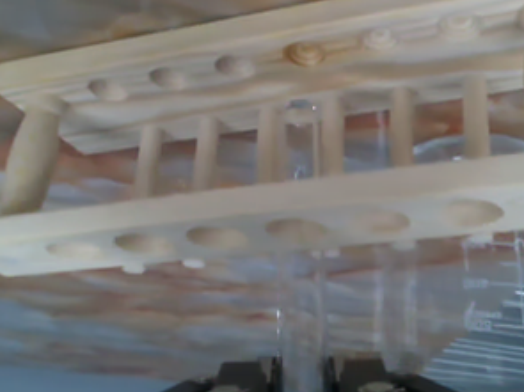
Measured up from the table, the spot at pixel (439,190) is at 82 millimetres.
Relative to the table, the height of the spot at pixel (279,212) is 85 millimetres.
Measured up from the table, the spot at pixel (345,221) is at 88 millimetres.
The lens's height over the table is 182 millimetres.
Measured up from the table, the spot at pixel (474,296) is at 80 millimetres.
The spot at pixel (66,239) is 82 millimetres above the table.
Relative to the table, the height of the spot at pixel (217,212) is 81 millimetres.
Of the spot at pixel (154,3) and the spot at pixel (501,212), the spot at pixel (154,3) is lower.
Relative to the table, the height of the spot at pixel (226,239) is 83 millimetres.
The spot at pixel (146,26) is 0 millimetres above the table.
